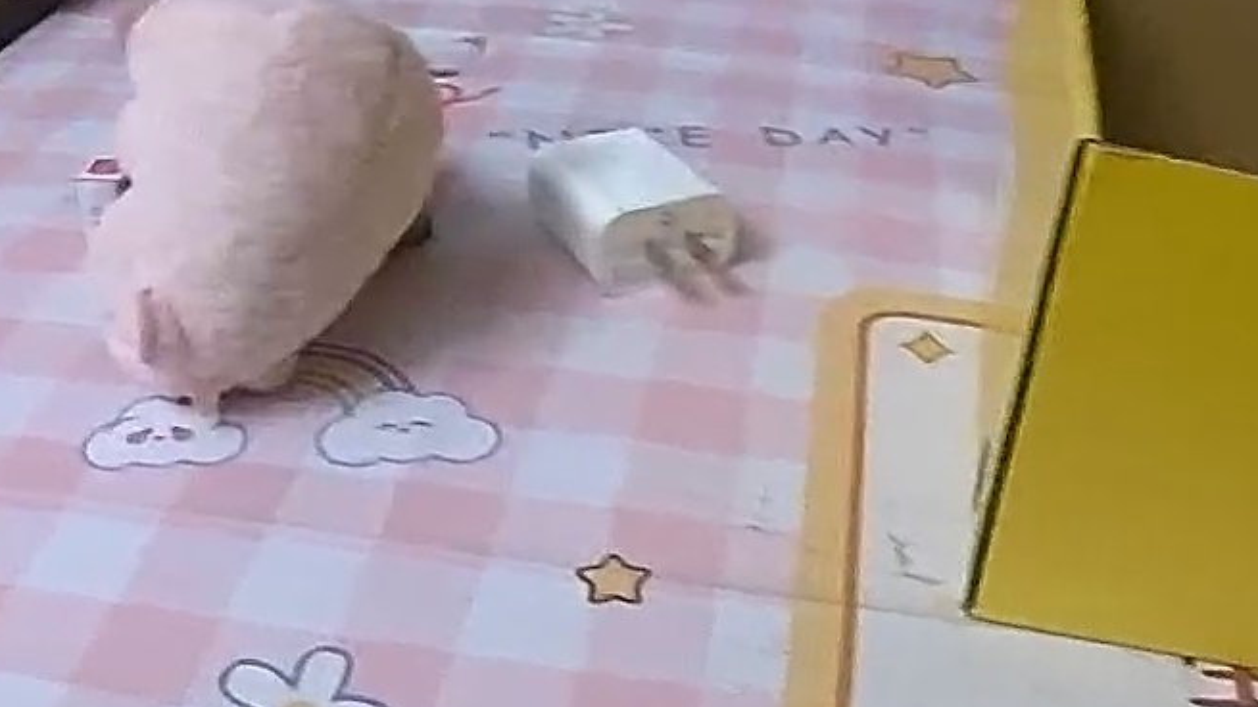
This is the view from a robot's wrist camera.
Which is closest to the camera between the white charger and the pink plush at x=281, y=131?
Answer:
pink plush
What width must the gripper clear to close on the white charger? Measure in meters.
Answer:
0.062
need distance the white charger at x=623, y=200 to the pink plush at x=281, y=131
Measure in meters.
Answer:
0.118
